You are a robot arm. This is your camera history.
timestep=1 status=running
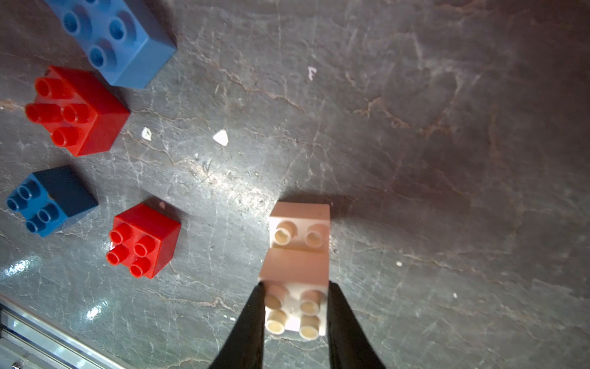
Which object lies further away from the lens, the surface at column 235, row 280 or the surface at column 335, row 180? surface at column 235, row 280
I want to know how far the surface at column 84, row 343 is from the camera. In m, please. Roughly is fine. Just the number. 0.20
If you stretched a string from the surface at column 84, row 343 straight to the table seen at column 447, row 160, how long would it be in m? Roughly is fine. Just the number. 0.33
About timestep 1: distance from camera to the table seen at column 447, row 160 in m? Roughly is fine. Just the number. 0.10
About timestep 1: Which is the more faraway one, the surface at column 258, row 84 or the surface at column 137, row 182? surface at column 137, row 182
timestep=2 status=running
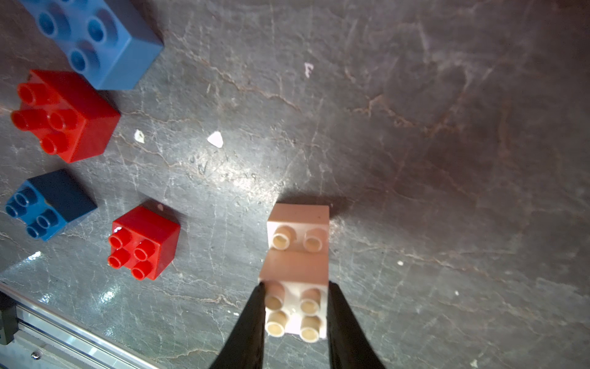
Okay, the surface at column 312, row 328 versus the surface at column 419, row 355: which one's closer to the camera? surface at column 312, row 328
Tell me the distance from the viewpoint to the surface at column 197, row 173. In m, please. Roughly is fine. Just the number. 0.12
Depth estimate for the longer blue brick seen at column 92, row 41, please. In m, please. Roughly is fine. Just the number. 0.08
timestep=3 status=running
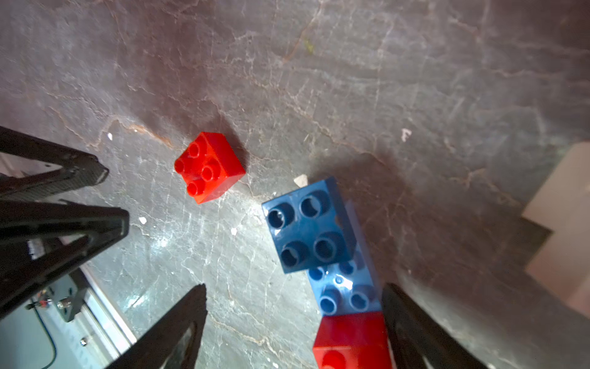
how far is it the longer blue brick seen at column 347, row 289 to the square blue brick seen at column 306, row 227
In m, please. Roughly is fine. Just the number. 0.04
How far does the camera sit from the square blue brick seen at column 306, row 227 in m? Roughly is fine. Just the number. 0.09
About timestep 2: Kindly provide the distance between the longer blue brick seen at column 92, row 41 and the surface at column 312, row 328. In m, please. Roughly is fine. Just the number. 0.14
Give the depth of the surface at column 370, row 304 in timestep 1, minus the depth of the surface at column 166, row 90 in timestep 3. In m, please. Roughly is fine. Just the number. -0.02
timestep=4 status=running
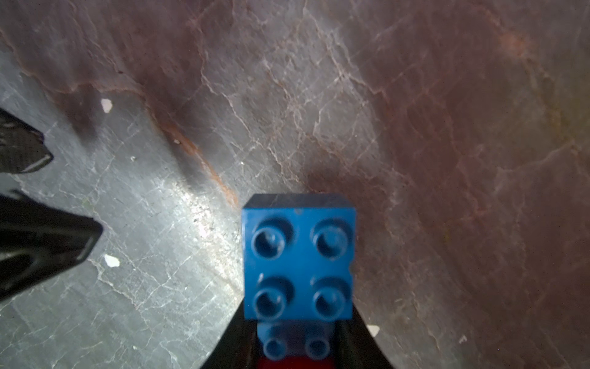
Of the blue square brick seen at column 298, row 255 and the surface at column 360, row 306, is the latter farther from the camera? yes
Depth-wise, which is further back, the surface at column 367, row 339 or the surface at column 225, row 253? surface at column 225, row 253
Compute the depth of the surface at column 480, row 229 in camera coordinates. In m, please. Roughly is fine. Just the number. 0.12
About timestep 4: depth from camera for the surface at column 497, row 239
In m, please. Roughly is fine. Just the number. 0.12
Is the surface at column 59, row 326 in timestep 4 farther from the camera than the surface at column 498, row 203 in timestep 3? yes
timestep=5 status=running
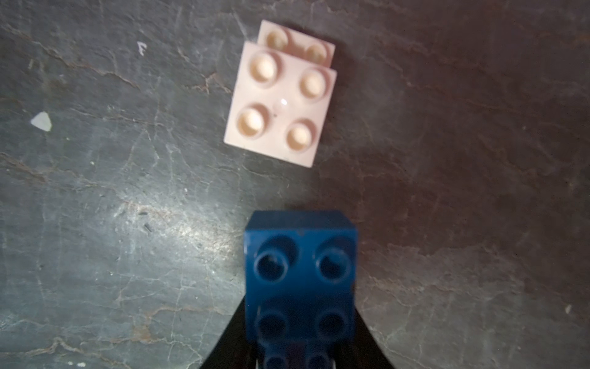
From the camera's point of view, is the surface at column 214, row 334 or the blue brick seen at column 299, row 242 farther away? surface at column 214, row 334
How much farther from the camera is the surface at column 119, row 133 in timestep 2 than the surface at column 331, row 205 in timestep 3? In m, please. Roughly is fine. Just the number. 0.04
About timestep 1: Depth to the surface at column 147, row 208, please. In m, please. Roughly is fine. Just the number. 0.14
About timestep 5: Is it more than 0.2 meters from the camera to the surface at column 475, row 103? no
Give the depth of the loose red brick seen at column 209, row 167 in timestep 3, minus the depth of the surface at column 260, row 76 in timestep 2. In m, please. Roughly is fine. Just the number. 0.02
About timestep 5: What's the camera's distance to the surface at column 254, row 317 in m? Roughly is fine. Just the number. 0.06
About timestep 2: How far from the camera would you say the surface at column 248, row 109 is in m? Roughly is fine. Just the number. 0.11
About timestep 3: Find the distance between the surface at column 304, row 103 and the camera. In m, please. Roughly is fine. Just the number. 0.12
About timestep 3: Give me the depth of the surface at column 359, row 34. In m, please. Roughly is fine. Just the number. 0.10
